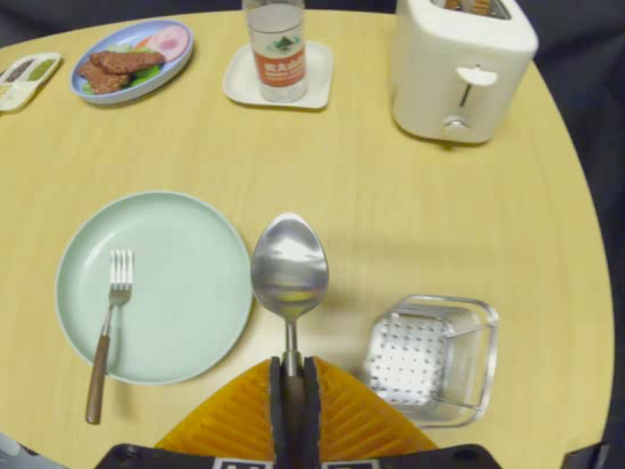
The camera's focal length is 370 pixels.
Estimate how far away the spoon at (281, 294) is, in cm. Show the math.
True size ≈ 3.0 cm
Edge pixels: (255, 294), (323, 294)
Apparent size = 323 - 255 = 68 px
Depth = focal length * true size / apparent size = 370 * 3.0 / 68 = 16.3 cm
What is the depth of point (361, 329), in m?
0.308
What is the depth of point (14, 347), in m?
0.286
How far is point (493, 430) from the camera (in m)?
0.241
